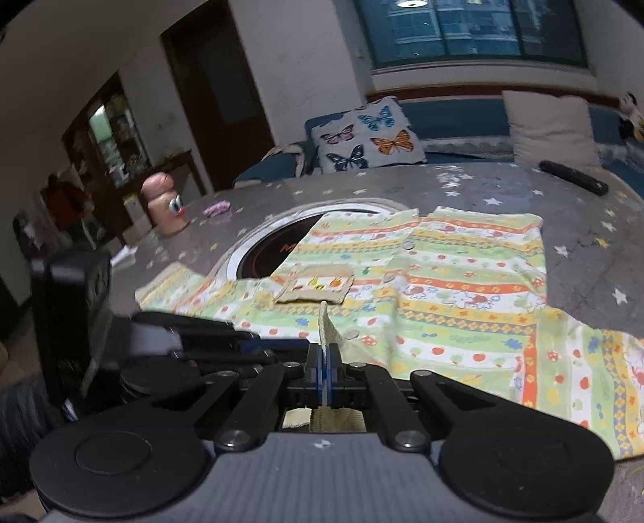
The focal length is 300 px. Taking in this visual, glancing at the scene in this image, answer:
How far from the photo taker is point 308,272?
0.362 m

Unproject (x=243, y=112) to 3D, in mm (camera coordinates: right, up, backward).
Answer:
(-734, 1550, -2421)

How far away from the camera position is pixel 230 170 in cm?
274.8

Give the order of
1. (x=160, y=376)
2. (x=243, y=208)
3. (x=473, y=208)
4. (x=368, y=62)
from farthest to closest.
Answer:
(x=368, y=62) → (x=243, y=208) → (x=473, y=208) → (x=160, y=376)

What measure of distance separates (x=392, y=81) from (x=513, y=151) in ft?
4.121

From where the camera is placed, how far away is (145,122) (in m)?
2.478

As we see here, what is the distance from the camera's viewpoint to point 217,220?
644 mm

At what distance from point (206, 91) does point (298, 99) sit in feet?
3.752

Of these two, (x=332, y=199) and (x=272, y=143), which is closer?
(x=332, y=199)

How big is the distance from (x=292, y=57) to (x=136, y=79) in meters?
1.835

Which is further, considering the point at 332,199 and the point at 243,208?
the point at 243,208

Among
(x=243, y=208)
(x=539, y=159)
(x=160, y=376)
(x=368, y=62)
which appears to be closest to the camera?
(x=160, y=376)

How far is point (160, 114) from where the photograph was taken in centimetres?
237.2

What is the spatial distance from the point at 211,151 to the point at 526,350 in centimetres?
299.6

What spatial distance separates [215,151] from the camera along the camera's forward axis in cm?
263.0

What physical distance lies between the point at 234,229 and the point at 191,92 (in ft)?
8.423

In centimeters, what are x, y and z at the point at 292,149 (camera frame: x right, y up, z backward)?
(-19.0, 83.8, -182.8)

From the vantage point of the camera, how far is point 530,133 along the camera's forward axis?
1.248 m

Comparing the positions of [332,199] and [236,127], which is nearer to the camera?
[332,199]

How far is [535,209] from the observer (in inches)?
13.77

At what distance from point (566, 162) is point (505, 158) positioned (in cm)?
39.6

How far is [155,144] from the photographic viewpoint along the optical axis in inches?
103.16

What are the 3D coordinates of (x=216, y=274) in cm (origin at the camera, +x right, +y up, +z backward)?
(-16.1, 0.5, -43.8)
